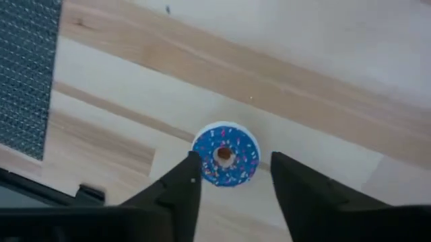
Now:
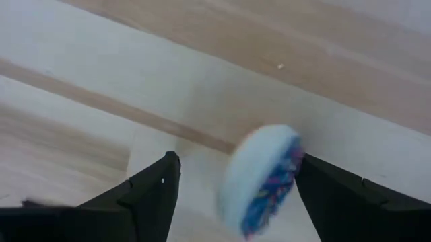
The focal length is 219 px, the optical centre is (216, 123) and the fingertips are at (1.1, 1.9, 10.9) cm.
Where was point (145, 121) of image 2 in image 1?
[161, 128]
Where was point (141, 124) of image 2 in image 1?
[159, 130]
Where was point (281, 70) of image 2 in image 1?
[252, 99]
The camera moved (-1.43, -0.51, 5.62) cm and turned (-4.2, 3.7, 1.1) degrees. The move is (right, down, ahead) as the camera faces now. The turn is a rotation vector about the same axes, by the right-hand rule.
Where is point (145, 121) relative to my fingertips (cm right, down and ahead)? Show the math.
Same point in image 1: (161, 128)
Lens distortion: small
Corrected for the turn = (161, 128) rotated by (4.2, -3.7, -1.1) degrees = (146, 113)
Disparity in y = 113 - 121 = -8 px, too small to triangulate
Depth ≈ 11.2 cm
Right of the camera = (x - centre x) * depth / focal length = (145 - 216) * 11.2 / 219 = -3.6 cm
Down from the camera = (y - centre y) * depth / focal length = (121 - 123) * 11.2 / 219 = -0.1 cm
Offset = (right, down, depth) - fingertips = (-3.6, -0.1, 11.2) - (1.1, 1.9, 10.9) = (-4.7, -2.0, 0.3) cm
Would closing now pinch that exact spot? maybe
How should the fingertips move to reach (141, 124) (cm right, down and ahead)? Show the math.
Same point in image 1: (159, 130)
Lens distortion: small
Corrected for the turn = (159, 130) rotated by (4.2, -3.7, -1.1) degrees = (144, 115)
Disparity in y = 115 - 124 = -9 px, too small to triangulate
Depth ≈ 11.2 cm
Right of the camera = (x - centre x) * depth / focal length = (141 - 216) * 11.2 / 219 = -3.8 cm
Down from the camera = (y - centre y) * depth / focal length = (124 - 123) * 11.2 / 219 = 0.1 cm
Offset = (right, down, depth) - fingertips = (-3.8, 0.1, 11.2) - (1.1, 1.9, 10.9) = (-4.9, -1.8, 0.3) cm
Would closing now pinch that exact spot? maybe
